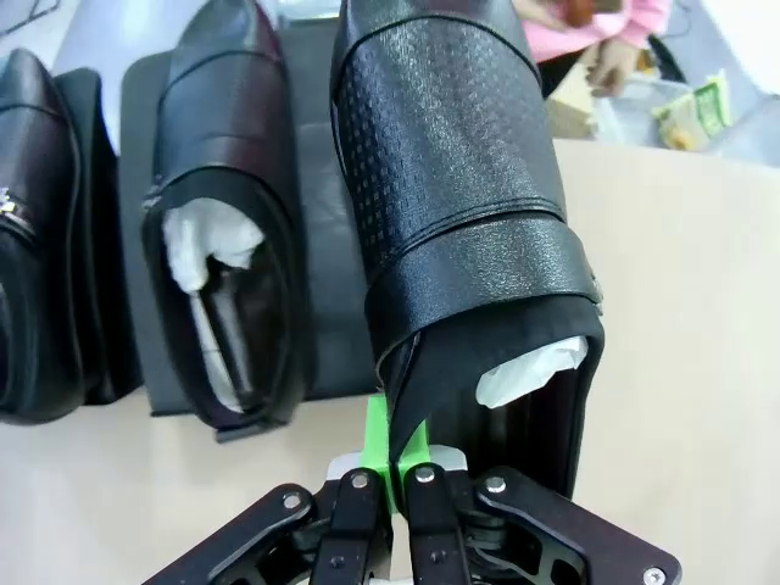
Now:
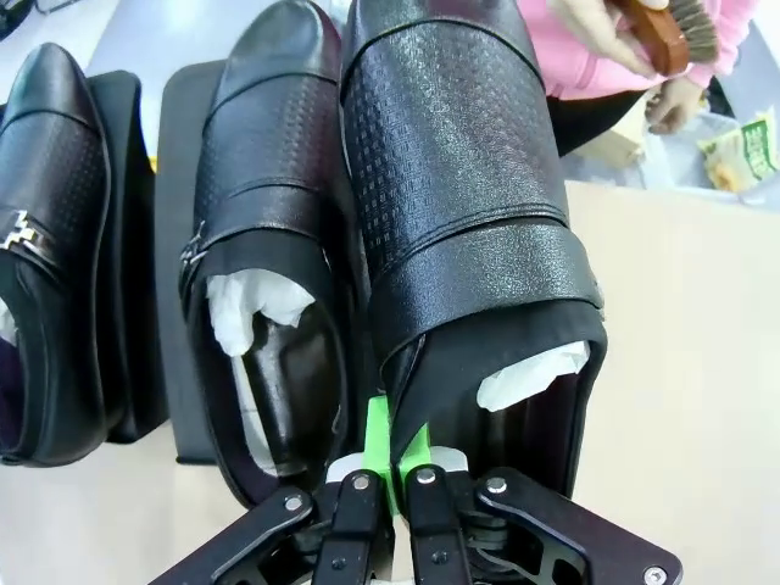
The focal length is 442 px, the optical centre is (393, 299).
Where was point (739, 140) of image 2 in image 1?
[692, 104]
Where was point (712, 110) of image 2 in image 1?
[663, 77]
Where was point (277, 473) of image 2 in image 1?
[240, 409]
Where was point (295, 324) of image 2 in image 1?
[246, 266]
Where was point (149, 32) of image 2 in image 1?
[104, 45]
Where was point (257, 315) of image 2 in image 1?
[211, 258]
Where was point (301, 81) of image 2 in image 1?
[240, 57]
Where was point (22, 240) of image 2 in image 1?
[4, 212]
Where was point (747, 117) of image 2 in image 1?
[698, 82]
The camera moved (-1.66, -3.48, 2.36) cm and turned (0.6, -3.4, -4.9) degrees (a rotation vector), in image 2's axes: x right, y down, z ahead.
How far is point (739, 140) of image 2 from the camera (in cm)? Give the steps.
In image 1: (692, 104)
Lens distortion: too large to triangulate
Estimated depth: about 124.9 cm
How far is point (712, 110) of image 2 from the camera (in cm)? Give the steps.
In image 1: (663, 77)
Lens distortion: too large to triangulate
Estimated depth: about 140.9 cm
